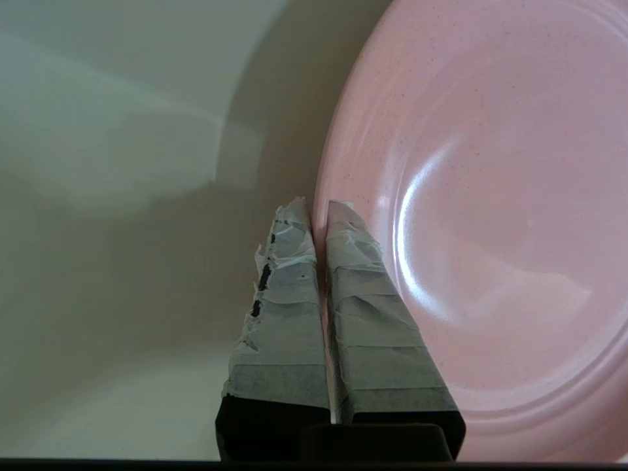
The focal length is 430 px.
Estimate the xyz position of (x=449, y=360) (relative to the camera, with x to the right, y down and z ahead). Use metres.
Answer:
(0.062, 0.057, 0.198)

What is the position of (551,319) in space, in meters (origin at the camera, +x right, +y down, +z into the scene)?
(0.116, 0.041, 0.215)

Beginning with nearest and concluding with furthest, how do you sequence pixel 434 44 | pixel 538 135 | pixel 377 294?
pixel 377 294, pixel 434 44, pixel 538 135

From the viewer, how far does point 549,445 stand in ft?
0.68

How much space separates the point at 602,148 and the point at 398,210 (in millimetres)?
107

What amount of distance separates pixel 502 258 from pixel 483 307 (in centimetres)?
2.4

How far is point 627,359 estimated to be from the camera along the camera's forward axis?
22.3cm

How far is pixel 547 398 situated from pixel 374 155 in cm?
15.4

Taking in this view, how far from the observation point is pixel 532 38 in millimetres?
176

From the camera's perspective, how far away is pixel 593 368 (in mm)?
221

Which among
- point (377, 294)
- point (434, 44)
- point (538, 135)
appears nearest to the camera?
point (377, 294)

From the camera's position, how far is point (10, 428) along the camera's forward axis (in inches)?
4.89

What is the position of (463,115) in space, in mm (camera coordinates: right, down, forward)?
(60, -49, 178)

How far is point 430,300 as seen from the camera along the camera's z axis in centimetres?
18.8

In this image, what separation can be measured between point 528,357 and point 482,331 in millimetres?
31

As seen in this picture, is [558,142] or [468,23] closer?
[468,23]

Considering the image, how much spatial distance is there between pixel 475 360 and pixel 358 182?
109 mm

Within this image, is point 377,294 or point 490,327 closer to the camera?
point 377,294

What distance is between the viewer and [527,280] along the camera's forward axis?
0.21 m

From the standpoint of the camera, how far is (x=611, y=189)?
21.0 cm

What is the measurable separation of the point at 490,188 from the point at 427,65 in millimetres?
63

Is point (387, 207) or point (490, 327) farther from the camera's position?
point (490, 327)

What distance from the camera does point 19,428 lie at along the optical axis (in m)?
0.12
